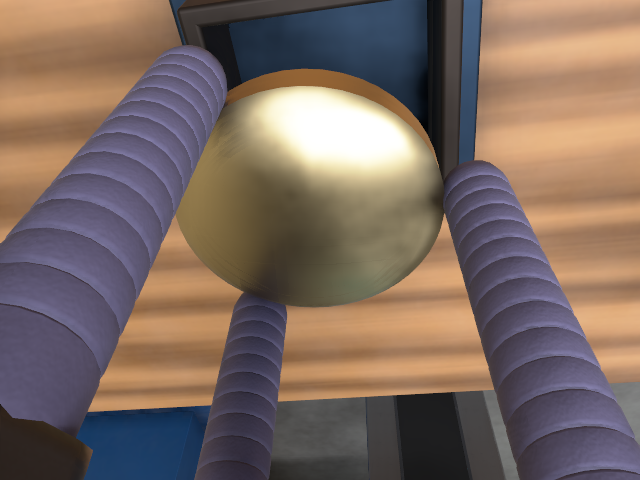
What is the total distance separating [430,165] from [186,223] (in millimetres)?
63

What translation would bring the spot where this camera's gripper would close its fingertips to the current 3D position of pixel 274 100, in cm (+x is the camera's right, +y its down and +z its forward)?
(-0.7, -1.7, -3.0)

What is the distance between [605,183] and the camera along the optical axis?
0.992 ft

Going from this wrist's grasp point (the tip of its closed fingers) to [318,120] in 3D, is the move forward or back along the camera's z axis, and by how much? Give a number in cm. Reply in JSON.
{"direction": "back", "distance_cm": 3.0}

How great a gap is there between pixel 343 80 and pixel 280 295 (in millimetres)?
63

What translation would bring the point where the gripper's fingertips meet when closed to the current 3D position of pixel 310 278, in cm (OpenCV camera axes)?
(0.0, 2.4, 0.0)

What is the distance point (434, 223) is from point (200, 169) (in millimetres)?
60

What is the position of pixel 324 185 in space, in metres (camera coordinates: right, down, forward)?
(0.001, -0.013, 0.121)

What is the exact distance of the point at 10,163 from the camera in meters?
0.308

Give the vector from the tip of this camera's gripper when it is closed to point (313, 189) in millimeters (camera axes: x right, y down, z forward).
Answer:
(1, 1, -19)

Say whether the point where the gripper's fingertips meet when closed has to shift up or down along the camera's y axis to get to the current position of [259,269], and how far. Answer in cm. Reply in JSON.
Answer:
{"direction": "down", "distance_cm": 2.1}

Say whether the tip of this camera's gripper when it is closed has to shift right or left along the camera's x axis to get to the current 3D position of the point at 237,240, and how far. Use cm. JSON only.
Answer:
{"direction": "left", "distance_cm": 1.9}

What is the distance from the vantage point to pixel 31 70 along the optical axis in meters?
0.271

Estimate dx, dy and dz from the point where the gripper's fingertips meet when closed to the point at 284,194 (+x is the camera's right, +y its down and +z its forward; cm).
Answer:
(-0.6, 0.2, -1.7)

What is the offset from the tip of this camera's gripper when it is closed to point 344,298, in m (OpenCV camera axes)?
(0.010, 0.030, 0.005)

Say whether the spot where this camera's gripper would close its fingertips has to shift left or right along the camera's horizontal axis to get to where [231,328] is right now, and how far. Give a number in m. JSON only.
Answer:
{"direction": "left", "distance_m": 0.023}

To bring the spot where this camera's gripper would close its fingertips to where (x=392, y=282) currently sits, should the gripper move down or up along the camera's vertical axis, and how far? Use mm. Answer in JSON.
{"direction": "down", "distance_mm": 25}

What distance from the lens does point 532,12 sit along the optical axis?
245 millimetres

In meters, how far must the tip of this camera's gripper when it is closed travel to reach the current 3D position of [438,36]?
0.102

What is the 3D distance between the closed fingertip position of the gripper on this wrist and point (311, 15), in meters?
0.127
